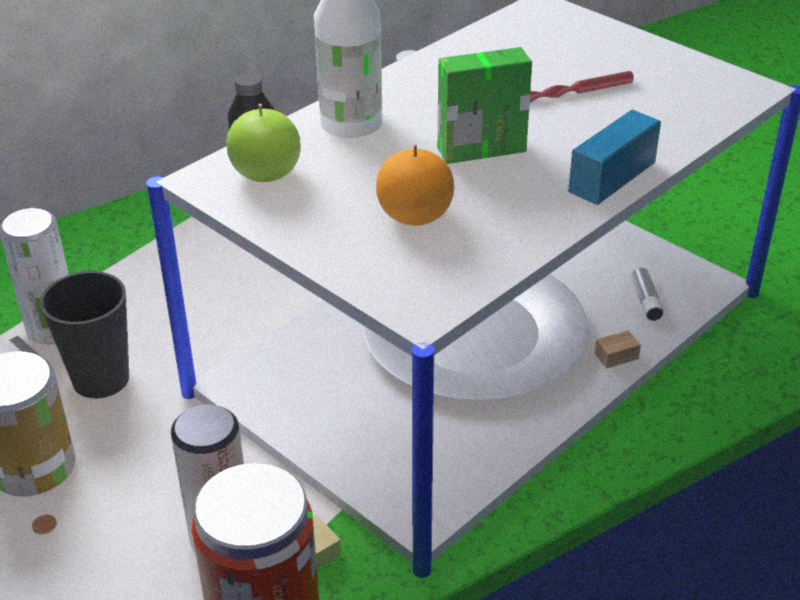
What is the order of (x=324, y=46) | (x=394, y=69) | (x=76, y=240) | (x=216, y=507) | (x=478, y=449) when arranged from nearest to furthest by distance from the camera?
(x=216, y=507), (x=324, y=46), (x=478, y=449), (x=394, y=69), (x=76, y=240)

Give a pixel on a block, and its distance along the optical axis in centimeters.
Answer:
(614, 156), 97.7 centimeters

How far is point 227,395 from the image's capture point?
3.792 feet

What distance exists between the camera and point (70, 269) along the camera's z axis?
4.367ft

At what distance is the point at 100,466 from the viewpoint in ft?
3.625

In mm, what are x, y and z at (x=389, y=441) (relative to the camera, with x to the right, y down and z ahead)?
(-9, 127, 1108)

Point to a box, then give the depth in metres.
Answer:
(483, 104), 1.015 metres

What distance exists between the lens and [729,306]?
1.260 meters

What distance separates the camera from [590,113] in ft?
3.629

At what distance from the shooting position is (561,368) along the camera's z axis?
116.0 cm

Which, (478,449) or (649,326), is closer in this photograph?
(478,449)

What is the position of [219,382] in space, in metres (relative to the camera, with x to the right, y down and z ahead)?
(-0.171, 0.078, 1.170)

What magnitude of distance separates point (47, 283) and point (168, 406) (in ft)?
0.555

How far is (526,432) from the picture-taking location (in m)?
1.115

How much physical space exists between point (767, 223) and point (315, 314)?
1.509 feet

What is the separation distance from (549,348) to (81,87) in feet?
2.235

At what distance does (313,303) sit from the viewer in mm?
1282

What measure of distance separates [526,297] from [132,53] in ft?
1.965

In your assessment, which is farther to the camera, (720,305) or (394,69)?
(720,305)
